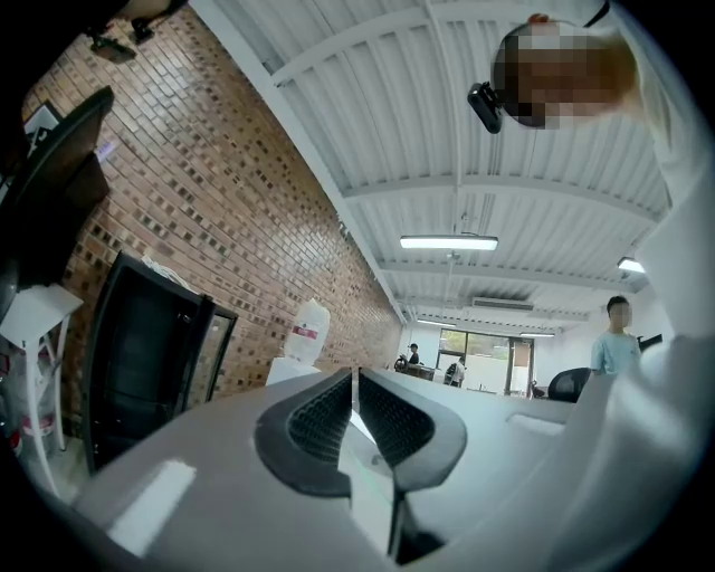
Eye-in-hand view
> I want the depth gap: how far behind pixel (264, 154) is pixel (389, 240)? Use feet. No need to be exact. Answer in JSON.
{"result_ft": 6}
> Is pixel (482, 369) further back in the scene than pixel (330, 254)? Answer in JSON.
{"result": true}
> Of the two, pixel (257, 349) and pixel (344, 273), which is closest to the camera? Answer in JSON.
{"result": "pixel (257, 349)"}
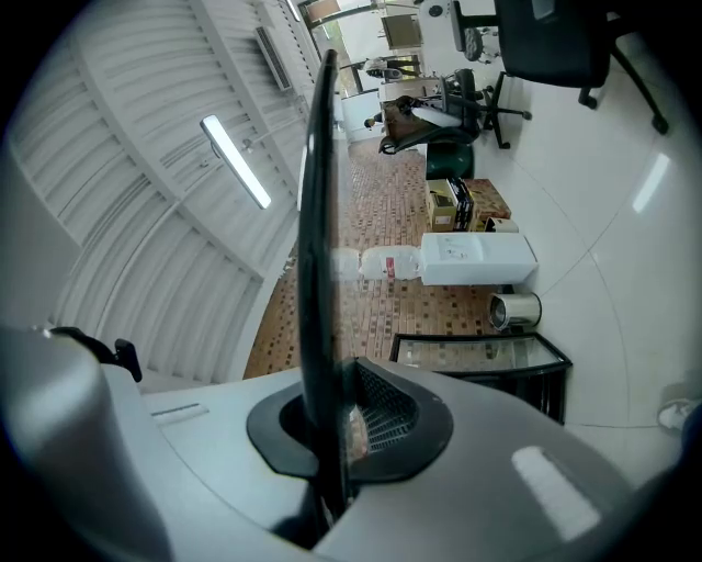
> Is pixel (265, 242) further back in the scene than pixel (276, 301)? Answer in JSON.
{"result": true}
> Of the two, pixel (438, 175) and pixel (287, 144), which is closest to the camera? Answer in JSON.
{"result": "pixel (438, 175)"}
